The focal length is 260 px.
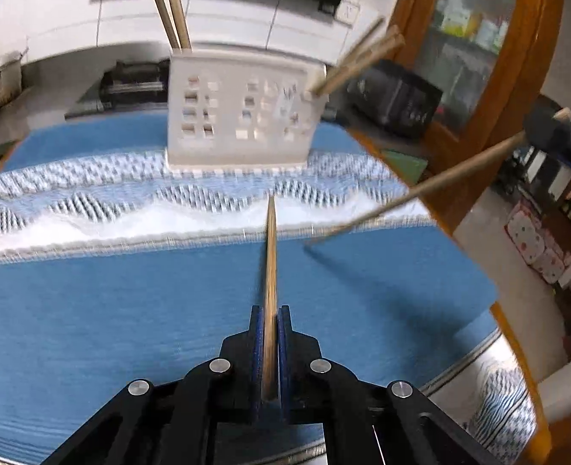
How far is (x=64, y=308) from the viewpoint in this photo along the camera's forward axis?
0.14 m

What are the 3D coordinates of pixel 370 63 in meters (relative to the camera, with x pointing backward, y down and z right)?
(-0.257, -0.203, 0.103)

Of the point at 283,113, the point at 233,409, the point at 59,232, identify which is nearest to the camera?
the point at 233,409

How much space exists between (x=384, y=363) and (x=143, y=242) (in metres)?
0.23

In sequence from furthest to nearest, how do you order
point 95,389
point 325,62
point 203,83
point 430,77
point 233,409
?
point 325,62, point 430,77, point 203,83, point 95,389, point 233,409

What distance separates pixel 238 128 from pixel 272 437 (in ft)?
0.97

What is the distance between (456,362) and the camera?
204 millimetres

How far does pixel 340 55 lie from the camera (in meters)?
0.96

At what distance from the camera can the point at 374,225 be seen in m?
0.31

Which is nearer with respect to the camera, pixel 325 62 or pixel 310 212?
pixel 310 212

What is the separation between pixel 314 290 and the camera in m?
0.22

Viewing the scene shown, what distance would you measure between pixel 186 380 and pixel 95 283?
0.16m

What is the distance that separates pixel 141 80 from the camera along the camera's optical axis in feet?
1.81

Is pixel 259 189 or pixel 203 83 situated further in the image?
pixel 259 189

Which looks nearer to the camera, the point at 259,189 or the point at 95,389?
the point at 95,389

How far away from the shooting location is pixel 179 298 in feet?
0.60

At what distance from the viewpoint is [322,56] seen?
3.104 ft

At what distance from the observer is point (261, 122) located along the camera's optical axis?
0.945 ft

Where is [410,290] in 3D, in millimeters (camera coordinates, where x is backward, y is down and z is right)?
(-252, 59, 133)

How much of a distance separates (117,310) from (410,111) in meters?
0.89

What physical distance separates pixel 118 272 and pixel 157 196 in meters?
0.10

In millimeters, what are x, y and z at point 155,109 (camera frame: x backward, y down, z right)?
(-473, -269, -274)

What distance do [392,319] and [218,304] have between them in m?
0.15
